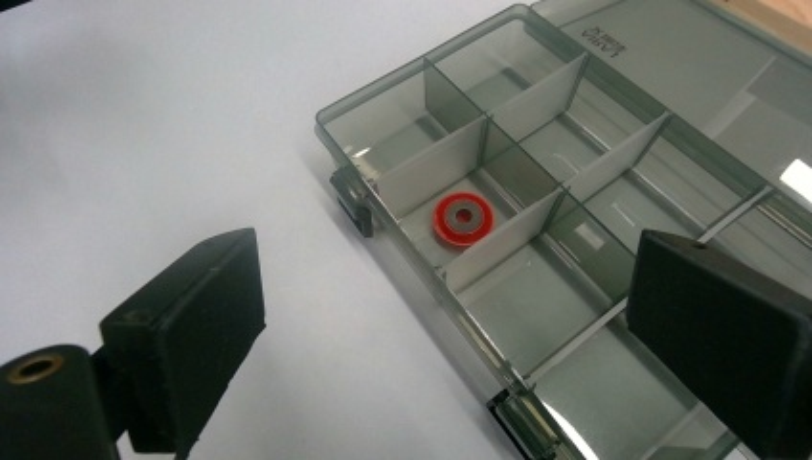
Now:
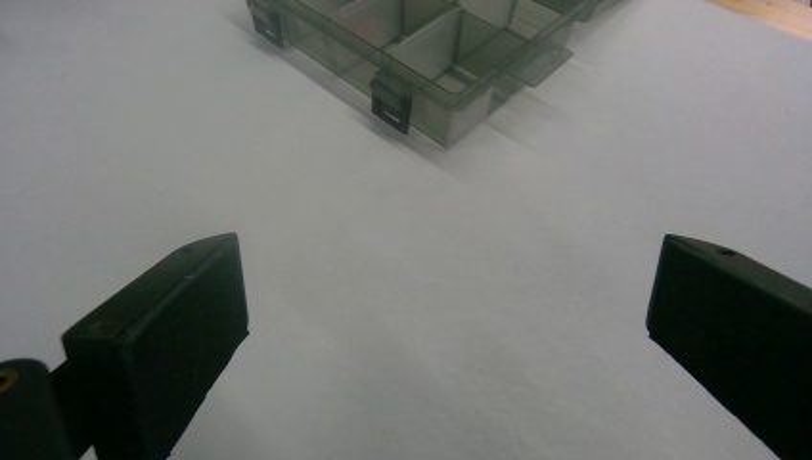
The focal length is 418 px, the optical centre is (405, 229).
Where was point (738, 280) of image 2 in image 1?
on the gripper
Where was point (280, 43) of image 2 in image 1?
[368, 231]
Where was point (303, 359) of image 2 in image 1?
out of view
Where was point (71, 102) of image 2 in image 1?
[107, 293]
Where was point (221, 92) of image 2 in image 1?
[282, 306]
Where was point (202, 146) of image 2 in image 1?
[247, 409]
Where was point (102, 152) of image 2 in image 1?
hidden
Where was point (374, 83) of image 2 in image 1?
[498, 404]
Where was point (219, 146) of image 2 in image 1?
[269, 413]
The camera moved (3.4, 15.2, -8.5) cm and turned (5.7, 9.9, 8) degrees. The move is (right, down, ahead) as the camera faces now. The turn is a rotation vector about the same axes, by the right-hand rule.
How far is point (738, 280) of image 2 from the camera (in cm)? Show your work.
Same point in image 1: it moves with the camera, so can't triangulate
Depth ≈ 7.1 cm
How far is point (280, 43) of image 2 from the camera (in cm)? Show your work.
Same point in image 1: (368, 231)
Lens distortion: small
With the camera's turn undone = (368, 231) rotated by (-5.7, -9.9, -8) degrees = (297, 284)
Disparity in y = 284 − 43 = 241 px
Pixels from centre = 284 − 229 = 55 px
Depth = (focal length × move down − pixels from centre × move ahead) / disparity = (418 × 15.2 − 55 × (-8.5)) / 241 = (6353.6 − (-467.5)) / 241 = 6821.1 / 241 = 28.3 cm
